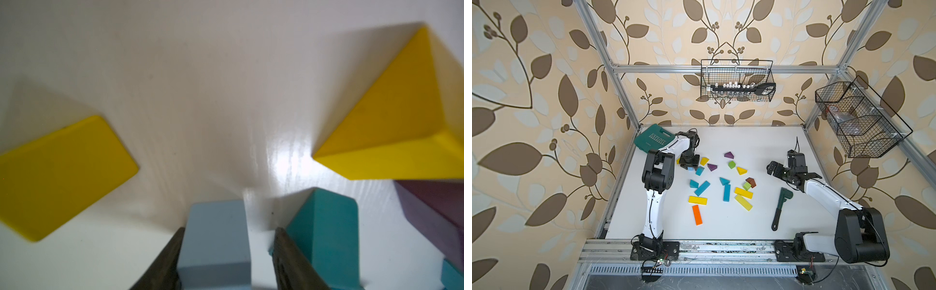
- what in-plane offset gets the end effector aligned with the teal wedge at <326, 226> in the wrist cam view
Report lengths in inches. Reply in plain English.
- 1.9 inches right and 0.6 inches up, then it's aligned.
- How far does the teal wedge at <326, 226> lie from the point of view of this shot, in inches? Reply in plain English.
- Around 3.3 inches.
